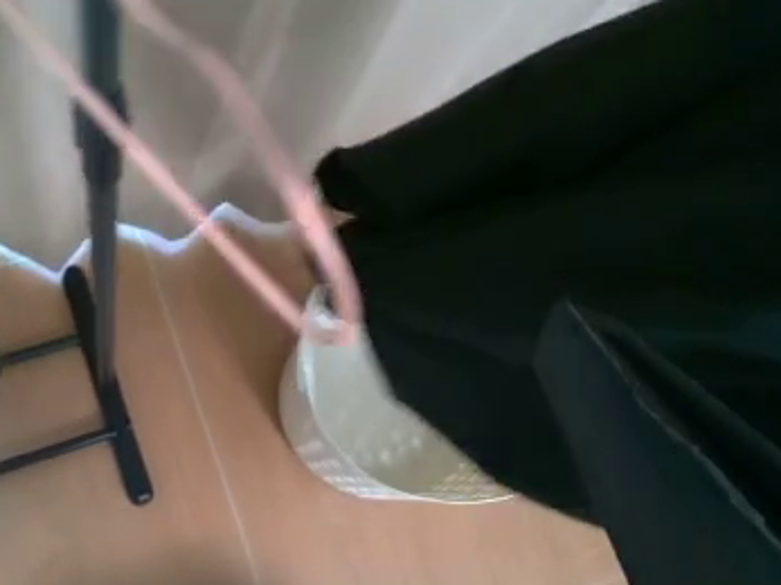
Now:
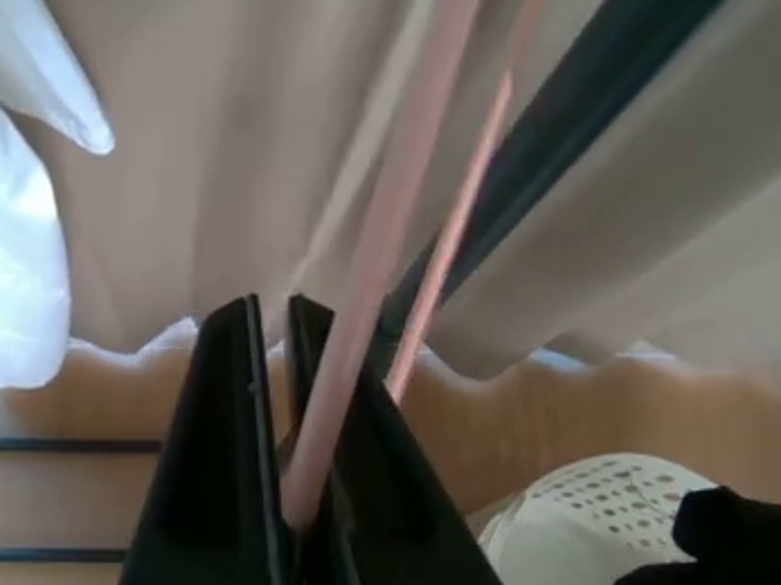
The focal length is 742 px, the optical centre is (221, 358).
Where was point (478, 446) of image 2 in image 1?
[295, 278]
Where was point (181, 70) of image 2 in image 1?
out of view
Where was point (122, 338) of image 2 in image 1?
out of view
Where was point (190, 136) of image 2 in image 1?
out of view
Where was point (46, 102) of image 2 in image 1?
out of view
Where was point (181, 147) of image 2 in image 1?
out of view
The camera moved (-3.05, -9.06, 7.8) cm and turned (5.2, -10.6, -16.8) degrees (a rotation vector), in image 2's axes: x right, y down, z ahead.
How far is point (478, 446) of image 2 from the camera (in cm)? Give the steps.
Match in image 1: (295, 278)
Lens distortion: small
With the camera's turn undone = (295, 278) rotated by (-5.2, 10.6, 16.8) degrees = (446, 389)
Parallax in y = 389 - 446 = -57 px
Pixels from centre = 389 - 358 = 31 px
Depth = (focal length × move down - pixels from centre × move ahead) / parallax = (742 × (-9.06) - 31 × 7.8) / (-57) = (-6722.52 - 241.8) / (-57) = -6964.32 / (-57) = 122.2 cm
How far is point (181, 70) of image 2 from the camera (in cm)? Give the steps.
Match in image 1: out of view, so can't triangulate
Depth ≈ 54.3 cm
